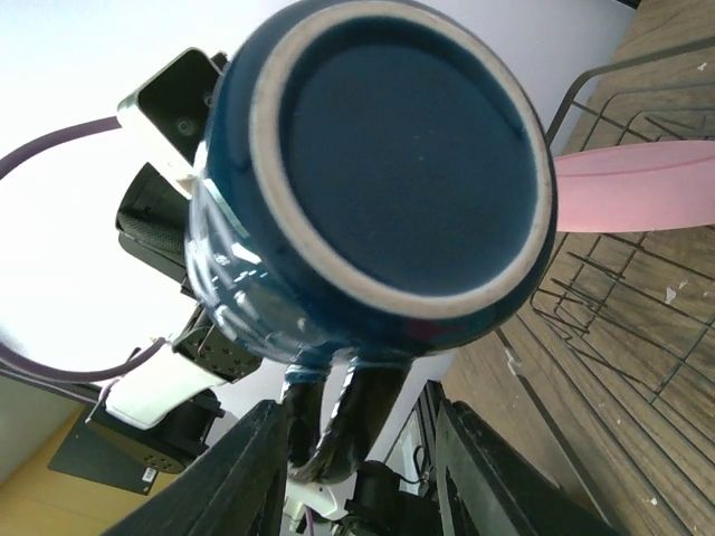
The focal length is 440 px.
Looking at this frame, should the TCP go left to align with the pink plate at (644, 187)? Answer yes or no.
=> No
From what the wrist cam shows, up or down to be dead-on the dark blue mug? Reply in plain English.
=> In my own camera frame, to point at the dark blue mug I have to go up.
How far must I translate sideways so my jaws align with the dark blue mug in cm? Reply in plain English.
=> The TCP must translate sideways to align with the dark blue mug, by 0.2 cm right.
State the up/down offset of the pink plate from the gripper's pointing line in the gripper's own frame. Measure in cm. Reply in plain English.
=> In the wrist camera image, the vertical offset of the pink plate from the gripper's pointing line is 0.8 cm up.
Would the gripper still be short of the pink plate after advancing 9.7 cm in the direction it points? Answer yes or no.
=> Yes
